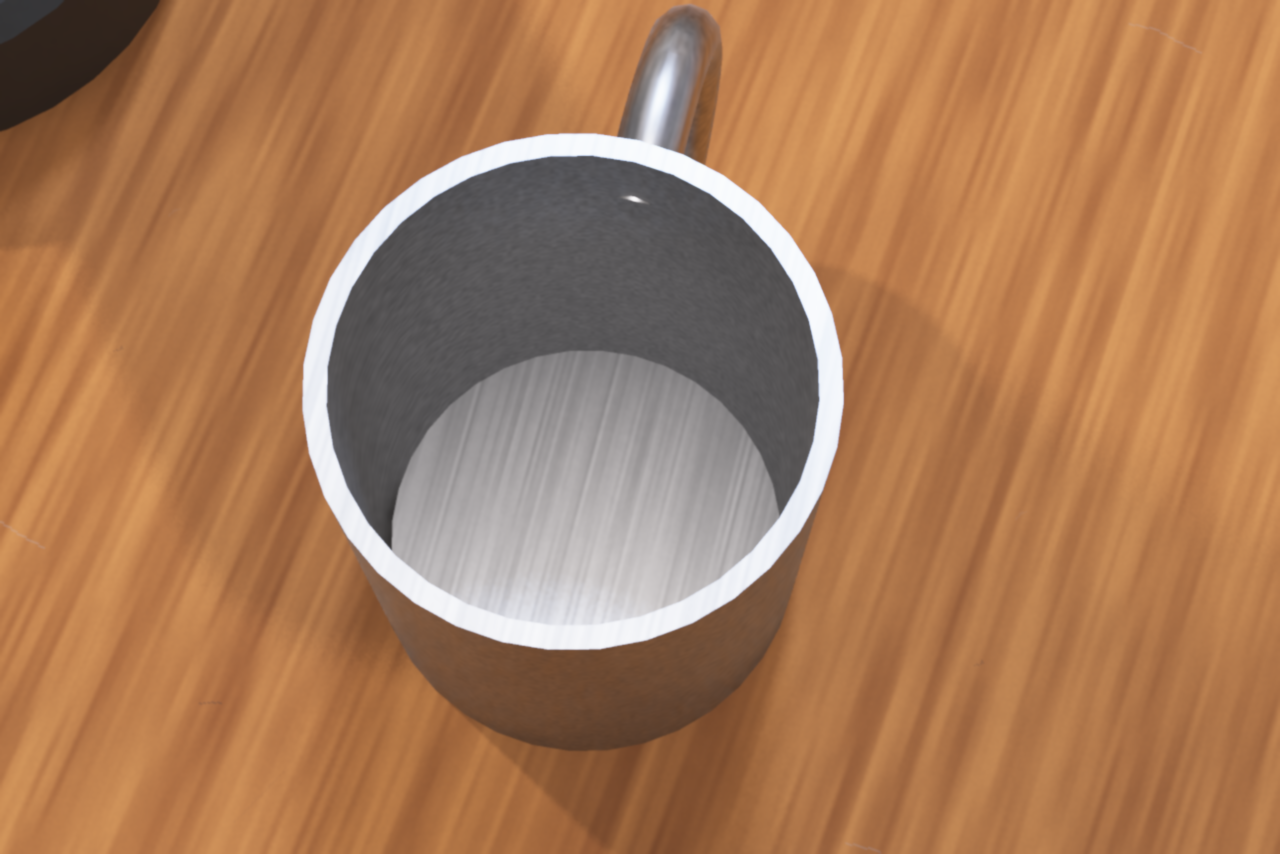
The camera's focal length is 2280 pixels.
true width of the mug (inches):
3
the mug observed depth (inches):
15
